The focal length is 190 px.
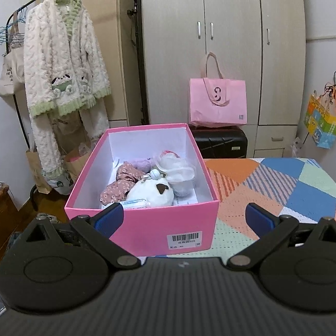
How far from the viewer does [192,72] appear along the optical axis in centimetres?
99.8

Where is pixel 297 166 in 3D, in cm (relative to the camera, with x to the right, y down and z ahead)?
(37.3, 0.1, 46.7)

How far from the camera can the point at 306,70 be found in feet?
3.064

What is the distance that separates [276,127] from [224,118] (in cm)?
47.5

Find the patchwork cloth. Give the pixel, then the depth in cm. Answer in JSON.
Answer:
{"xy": [278, 186], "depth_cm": 40.4}

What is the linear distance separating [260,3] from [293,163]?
1.008m

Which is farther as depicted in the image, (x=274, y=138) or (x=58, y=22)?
(x=274, y=138)

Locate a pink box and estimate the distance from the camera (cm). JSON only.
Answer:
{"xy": [141, 227], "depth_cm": 24.7}

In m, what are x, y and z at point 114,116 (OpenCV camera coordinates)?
(-0.378, -0.355, 1.272)

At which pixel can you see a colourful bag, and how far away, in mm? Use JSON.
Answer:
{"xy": [323, 127], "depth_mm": 724}

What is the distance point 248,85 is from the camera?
102.2 cm

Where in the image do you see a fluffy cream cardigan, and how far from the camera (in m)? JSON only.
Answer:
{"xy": [63, 75], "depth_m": 0.741}

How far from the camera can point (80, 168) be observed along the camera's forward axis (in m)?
1.051

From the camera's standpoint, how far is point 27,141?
46.37 inches

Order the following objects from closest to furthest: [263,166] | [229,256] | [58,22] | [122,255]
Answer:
[122,255] → [229,256] → [263,166] → [58,22]

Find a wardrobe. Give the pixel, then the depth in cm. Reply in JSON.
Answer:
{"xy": [221, 57], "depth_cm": 94.1}

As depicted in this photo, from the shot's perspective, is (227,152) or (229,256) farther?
(227,152)

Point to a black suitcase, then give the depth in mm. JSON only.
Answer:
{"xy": [220, 143], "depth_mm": 982}

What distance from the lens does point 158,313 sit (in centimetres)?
3.8

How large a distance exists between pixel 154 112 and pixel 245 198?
88.2 cm

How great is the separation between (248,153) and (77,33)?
133.9 cm

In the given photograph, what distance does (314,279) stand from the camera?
1.52 inches

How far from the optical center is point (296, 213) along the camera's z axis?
1.066 feet
